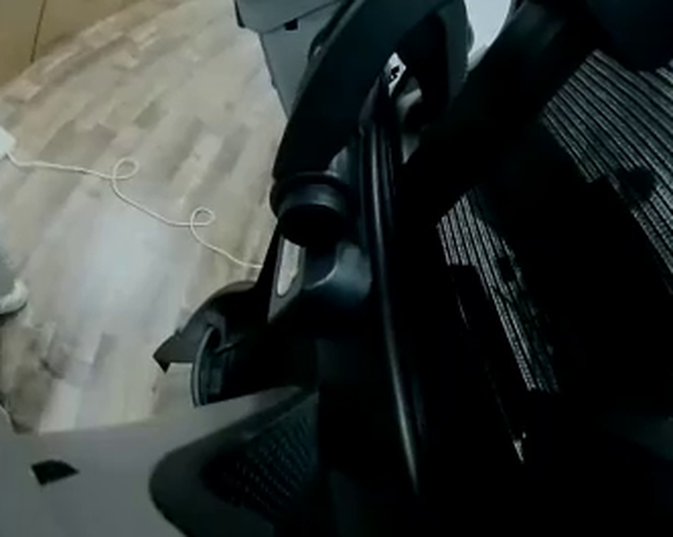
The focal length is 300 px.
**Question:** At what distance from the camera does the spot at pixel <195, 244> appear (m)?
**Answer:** about 1.198 meters

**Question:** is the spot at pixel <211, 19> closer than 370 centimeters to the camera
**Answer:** yep

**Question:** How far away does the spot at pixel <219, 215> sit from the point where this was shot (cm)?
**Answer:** about 132.4 centimeters

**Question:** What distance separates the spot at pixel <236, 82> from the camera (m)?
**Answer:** about 1.746 meters

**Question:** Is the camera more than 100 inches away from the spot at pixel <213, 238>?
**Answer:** nope

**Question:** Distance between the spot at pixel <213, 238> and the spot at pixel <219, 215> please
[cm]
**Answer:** about 11.8 centimeters

